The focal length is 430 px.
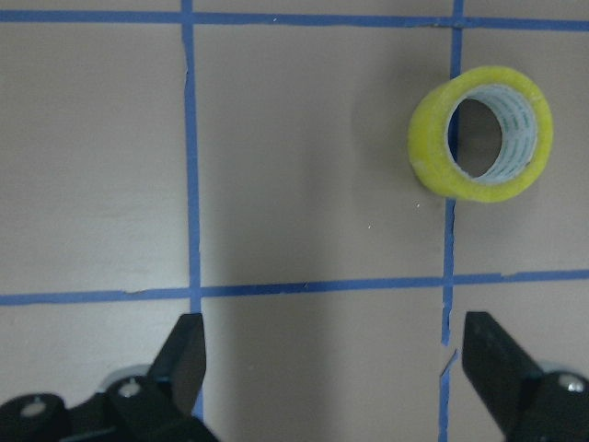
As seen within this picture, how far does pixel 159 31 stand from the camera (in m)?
0.37

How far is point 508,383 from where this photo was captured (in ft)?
0.37

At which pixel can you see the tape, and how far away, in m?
[425,157], 0.358 m

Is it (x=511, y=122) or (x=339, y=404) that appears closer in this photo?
(x=511, y=122)

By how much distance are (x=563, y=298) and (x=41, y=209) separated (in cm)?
49.9

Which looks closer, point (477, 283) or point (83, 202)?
point (83, 202)

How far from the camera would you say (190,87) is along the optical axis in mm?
375

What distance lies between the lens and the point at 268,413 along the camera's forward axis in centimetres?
41.1

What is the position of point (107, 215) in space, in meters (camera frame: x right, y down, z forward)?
(-0.171, -0.003, 0.378)

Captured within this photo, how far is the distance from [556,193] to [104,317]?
442 mm

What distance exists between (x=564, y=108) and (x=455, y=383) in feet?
0.94

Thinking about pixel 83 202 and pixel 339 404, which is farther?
pixel 339 404

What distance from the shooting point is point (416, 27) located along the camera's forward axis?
38.7cm

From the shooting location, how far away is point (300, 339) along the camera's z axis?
40.7 cm

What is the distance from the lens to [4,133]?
363 millimetres

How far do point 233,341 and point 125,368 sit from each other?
9.9cm

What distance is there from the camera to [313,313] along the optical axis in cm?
40.6

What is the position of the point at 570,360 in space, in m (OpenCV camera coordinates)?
(0.273, 0.144, 0.437)
